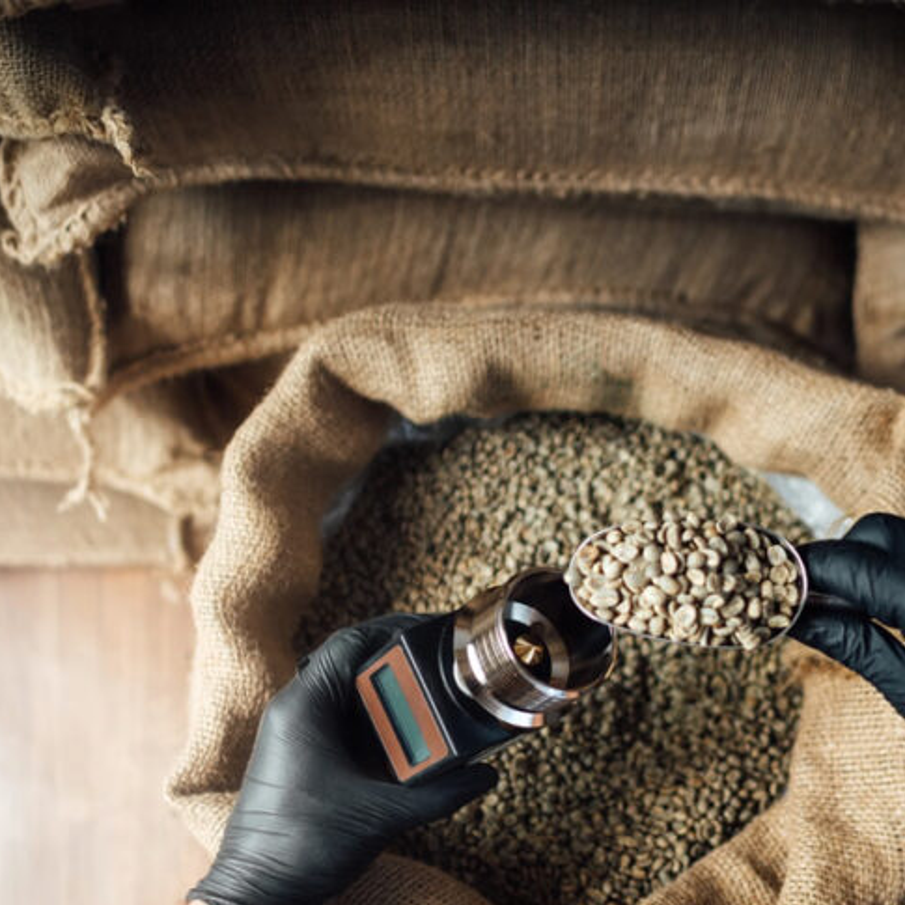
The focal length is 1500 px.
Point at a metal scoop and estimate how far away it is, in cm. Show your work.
Location: (698, 644)
Opposite edges: (570, 590), (842, 603)
Span in pixels = sqrt((842 - 570)**2 + (603 - 590)**2) = 272 px
Physical span ~ 11.4 cm
Depth = focal length * physical span / span in pixels = 1500 * 11.4 / 272 = 62.9 cm
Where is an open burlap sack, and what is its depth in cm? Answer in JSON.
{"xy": [726, 902], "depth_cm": 67.5}
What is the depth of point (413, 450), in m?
0.782
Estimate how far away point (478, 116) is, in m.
0.697
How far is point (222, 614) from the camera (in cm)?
67.2
